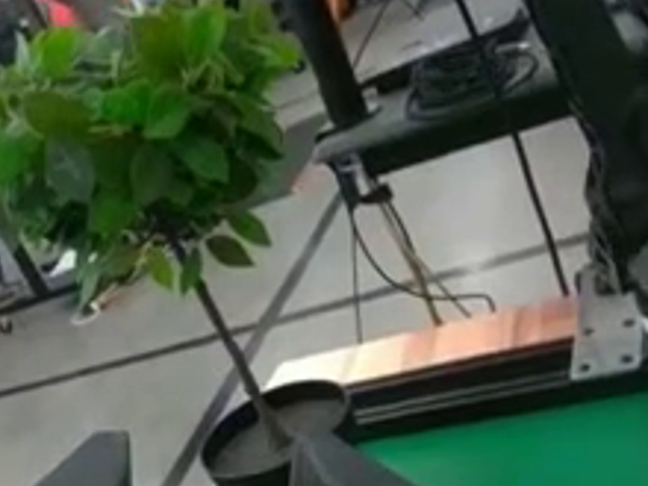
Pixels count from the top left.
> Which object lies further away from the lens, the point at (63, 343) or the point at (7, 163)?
point at (63, 343)
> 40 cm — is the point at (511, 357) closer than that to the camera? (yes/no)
no
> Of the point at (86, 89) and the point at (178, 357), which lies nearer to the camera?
point at (86, 89)
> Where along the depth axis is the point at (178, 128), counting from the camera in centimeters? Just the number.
53.2
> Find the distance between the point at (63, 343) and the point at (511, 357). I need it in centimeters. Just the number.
342.0
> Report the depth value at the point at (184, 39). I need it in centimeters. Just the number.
53.7
